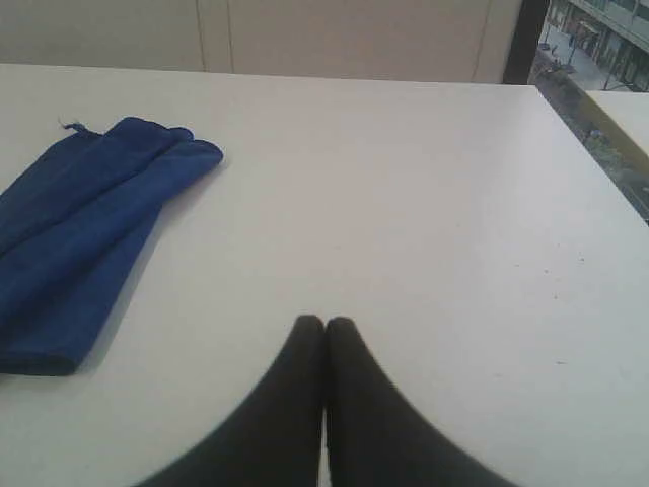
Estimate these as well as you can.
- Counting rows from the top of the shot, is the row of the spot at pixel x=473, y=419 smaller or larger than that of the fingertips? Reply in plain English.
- The row number is larger for the spot at pixel x=473, y=419.
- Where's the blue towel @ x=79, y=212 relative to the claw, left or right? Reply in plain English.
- Hmm, left.
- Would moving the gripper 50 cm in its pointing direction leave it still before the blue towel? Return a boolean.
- false
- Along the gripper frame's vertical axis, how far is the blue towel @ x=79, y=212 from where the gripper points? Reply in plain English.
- It's 5.8 cm down in the gripper's frame.
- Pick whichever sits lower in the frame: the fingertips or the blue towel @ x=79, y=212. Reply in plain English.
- In the frame, the fingertips appear lower than the blue towel @ x=79, y=212.
